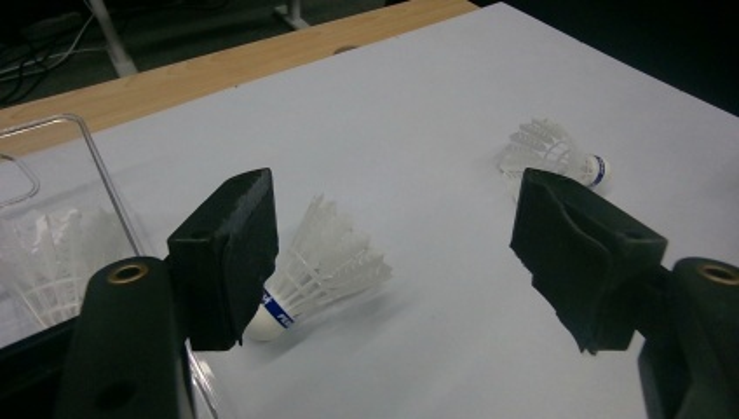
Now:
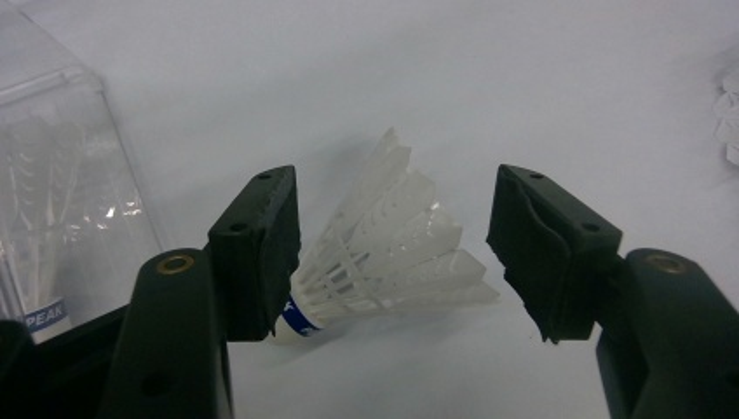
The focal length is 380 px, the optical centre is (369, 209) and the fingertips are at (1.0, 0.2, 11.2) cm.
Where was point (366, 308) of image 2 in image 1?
[326, 302]
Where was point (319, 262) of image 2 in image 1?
[290, 272]
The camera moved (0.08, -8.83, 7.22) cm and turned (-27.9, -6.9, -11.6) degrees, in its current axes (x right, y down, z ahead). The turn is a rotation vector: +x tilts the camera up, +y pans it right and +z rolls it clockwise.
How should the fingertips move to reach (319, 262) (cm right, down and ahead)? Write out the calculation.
Match in image 1: (290, 272)
Lens distortion: small
Without the rotation = (290, 272) rotated by (27.9, 6.9, 11.6) degrees = (343, 70)
Disparity in y = 70 − 262 = -192 px
Pixels from centre = 70 − 209 = -139 px
Depth = (focal length × move down − pixels from centre × move ahead) / disparity = (380 × (-8.83) − (-139) × 7.22) / (-192) = (-3355.4 − (-1003.58)) / (-192) = -2351.82 / (-192) = 12.2 cm
Right of the camera = (x − centre x) × depth / focal length = (319 − 369) × 12.2 / 380 = -1.6 cm
Down from the camera = (y − centre y) × depth / focal length = (262 − 209) × 12.2 / 380 = 1.7 cm
Offset = (right, down, depth) − fingertips = (-1.6, 1.7, 12.2) − (1.0, 0.2, 11.2) = (-2.6, 1.5, 1.0) cm
Between the fingers? maybe
